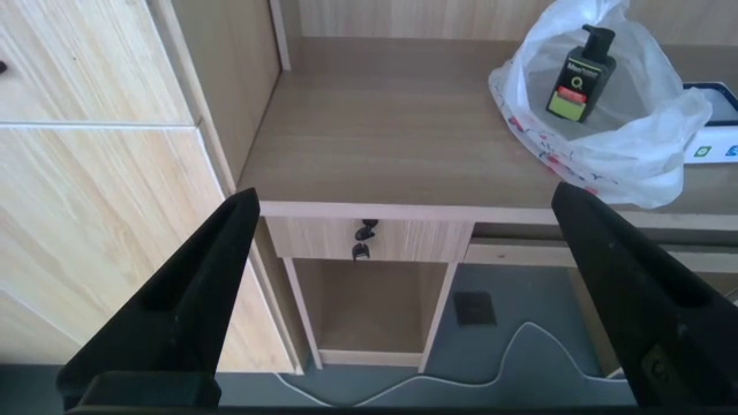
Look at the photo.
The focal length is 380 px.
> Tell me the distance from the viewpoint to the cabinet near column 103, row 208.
48.8 cm
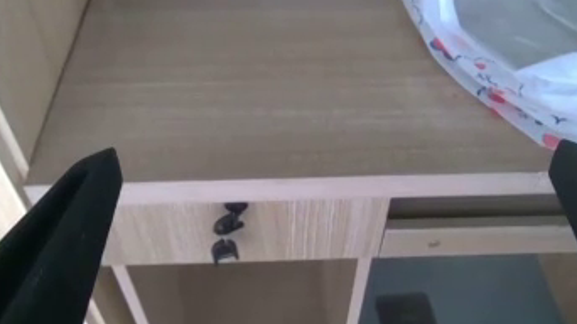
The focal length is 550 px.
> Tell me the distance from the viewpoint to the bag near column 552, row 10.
63.4 cm
